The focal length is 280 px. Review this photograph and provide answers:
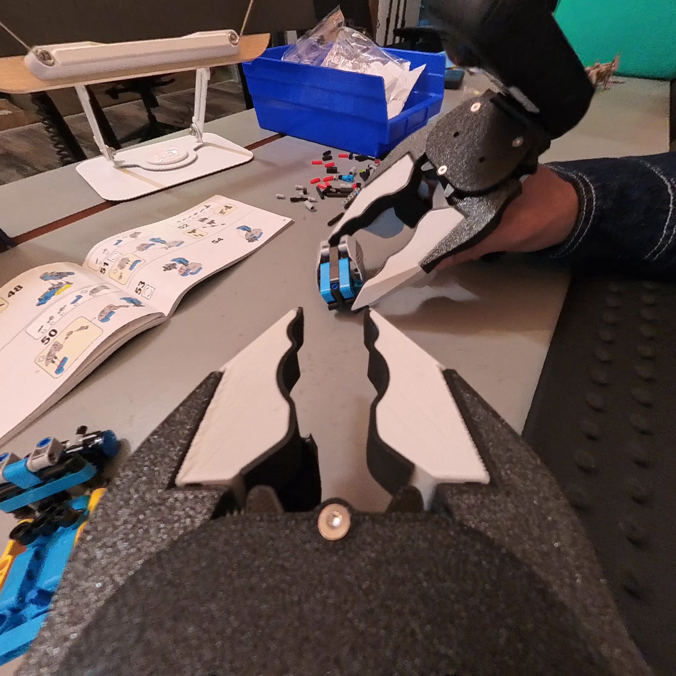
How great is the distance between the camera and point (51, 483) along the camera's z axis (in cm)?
13.8

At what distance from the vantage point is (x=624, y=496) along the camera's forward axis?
143 mm

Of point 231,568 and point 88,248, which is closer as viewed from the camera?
point 231,568

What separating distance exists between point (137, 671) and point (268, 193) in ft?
1.41

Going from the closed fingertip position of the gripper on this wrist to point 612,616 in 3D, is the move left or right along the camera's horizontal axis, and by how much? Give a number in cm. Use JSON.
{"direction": "right", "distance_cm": 4.3}

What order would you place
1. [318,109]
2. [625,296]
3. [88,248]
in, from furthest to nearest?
[318,109] → [88,248] → [625,296]

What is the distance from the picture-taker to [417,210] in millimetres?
241

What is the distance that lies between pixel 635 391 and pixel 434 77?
1.925 feet

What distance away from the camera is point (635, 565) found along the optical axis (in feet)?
0.41

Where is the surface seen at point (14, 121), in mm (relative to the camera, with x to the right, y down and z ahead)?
(-2948, -1975, 2585)

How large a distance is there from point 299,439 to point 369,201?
205mm

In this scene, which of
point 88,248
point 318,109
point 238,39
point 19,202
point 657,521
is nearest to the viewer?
point 657,521

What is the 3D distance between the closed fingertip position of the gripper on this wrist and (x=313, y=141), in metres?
0.48

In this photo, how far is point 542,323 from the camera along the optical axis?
243mm

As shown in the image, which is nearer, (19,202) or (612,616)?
(612,616)

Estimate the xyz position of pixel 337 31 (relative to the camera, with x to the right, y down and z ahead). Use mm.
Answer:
(0, -528, 489)

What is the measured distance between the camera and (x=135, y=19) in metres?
0.29

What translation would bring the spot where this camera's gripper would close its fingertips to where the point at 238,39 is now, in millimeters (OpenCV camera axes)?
(-118, -338, 183)

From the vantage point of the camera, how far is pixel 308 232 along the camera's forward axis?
1.076 feet

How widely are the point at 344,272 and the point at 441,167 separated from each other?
9.8 centimetres

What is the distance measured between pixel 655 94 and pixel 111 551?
50.71 inches

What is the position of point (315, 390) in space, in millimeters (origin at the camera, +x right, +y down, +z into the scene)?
(-16, 38, 203)

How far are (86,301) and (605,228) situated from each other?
0.43m

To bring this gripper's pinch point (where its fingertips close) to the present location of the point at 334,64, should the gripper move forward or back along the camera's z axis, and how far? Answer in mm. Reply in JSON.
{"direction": "forward", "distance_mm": 311}

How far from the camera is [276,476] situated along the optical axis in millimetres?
71

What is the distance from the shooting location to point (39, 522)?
0.439ft

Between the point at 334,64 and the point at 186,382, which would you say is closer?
the point at 186,382
